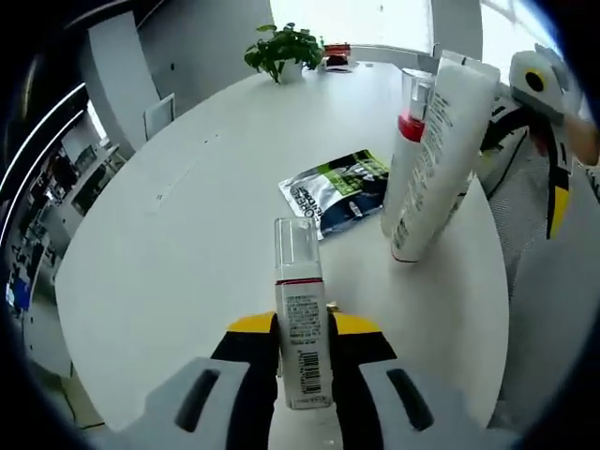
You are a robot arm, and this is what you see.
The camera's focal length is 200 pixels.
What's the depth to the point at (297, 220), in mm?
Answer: About 126 millimetres
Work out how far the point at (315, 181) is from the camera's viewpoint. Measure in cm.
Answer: About 27 centimetres
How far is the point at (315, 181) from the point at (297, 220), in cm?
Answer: About 16 centimetres
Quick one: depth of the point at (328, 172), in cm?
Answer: About 28 centimetres
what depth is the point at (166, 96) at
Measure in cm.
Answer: About 205 centimetres
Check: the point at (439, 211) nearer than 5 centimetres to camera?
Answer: No
